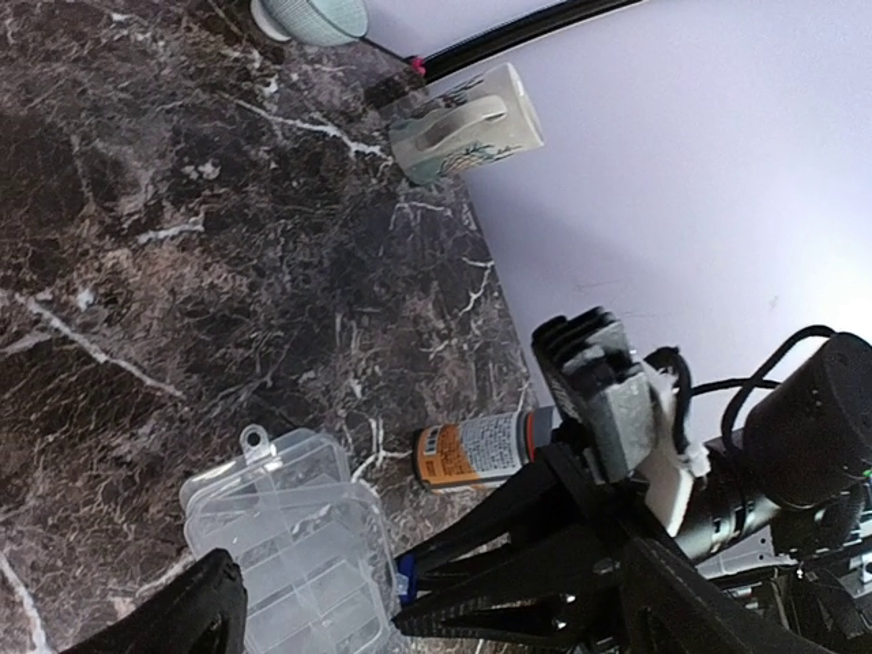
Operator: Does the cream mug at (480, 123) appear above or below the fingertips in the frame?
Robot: above
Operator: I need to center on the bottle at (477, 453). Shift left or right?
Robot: right
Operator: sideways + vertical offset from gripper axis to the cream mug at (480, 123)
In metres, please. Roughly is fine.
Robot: 0.05 metres to the right / 0.10 metres up
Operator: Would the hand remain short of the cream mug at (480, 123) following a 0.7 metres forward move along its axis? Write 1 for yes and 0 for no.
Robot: 0
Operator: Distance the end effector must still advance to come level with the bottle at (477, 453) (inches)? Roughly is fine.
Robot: 8 inches
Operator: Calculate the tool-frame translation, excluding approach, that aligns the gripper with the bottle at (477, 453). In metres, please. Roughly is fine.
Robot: 0.03 metres to the right / 0.12 metres down
